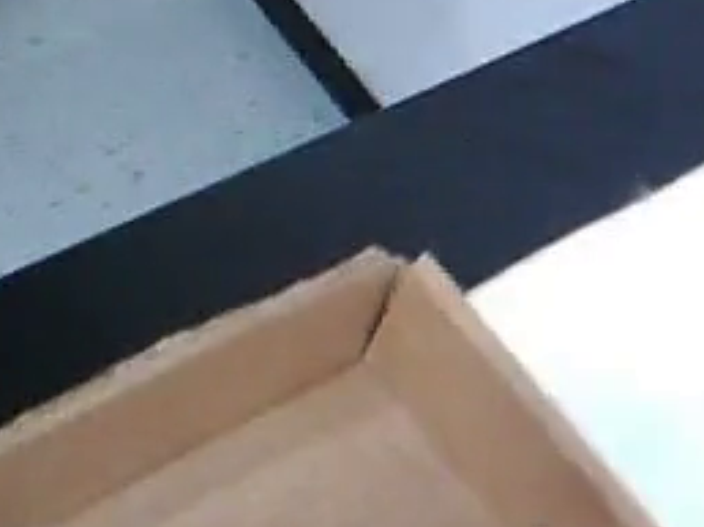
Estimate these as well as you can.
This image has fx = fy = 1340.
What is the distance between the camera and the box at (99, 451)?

roughly 285 mm

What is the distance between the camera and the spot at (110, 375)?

roughly 276 mm

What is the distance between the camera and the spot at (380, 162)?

roughly 366 mm

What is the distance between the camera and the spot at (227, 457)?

roughly 309 mm

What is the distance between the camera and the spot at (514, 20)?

roughly 1037 mm

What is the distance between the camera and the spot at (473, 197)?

roughly 364 mm

